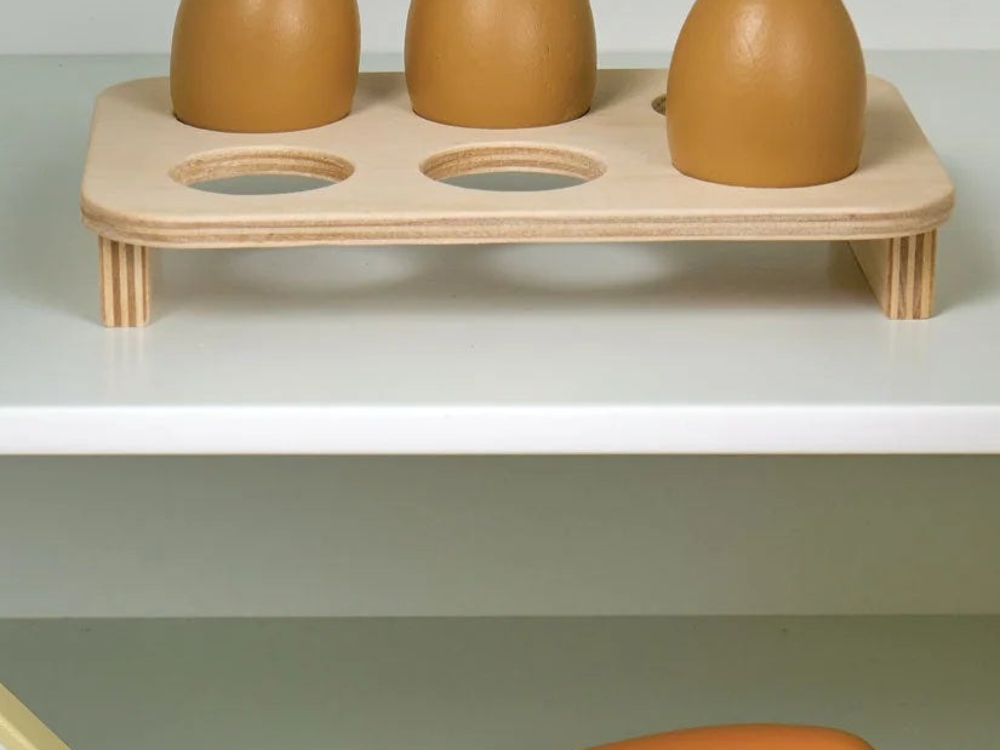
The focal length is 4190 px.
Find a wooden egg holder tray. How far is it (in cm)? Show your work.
Position in the image: (433, 210)
Edge pixels: (87, 181), (953, 195)
Apparent span = sqrt((953 - 87)^2 + (195 - 181)^2) = 866 px
Physical span: about 16.2 cm
Depth = focal length * physical span / apparent span = 4190 * 16.2 / 866 = 78.4 cm
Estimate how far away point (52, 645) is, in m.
0.962
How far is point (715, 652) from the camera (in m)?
0.951
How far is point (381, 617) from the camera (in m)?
0.980
